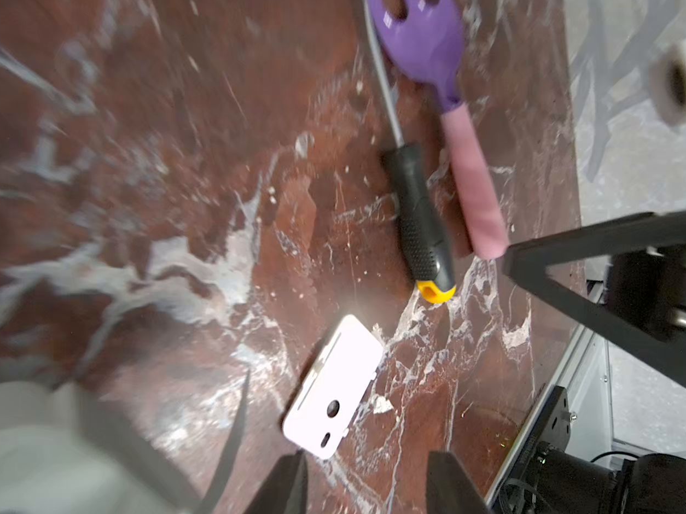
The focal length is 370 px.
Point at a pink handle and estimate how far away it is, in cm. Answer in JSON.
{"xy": [486, 228], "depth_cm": 25.6}
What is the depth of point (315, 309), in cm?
17.4
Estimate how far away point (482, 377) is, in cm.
29.5
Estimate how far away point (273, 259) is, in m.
0.157
